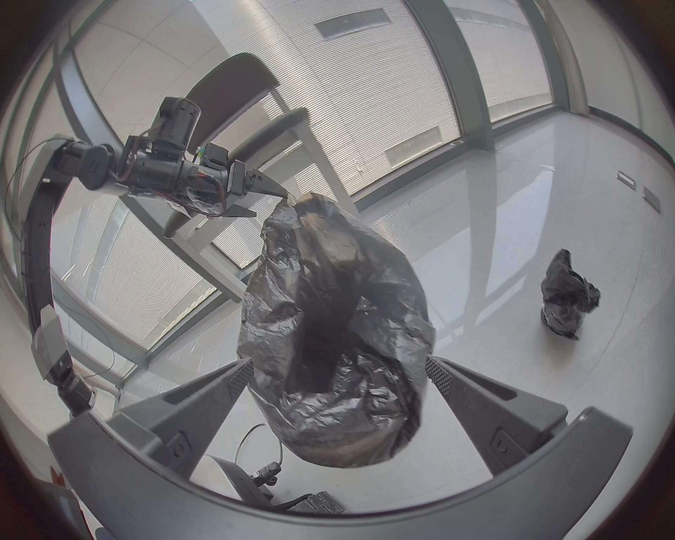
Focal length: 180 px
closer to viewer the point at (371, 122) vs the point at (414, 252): The point at (414, 252).
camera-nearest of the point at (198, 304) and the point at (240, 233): The point at (240, 233).
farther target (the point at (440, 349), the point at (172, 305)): The point at (172, 305).
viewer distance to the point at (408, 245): 54.8 cm.
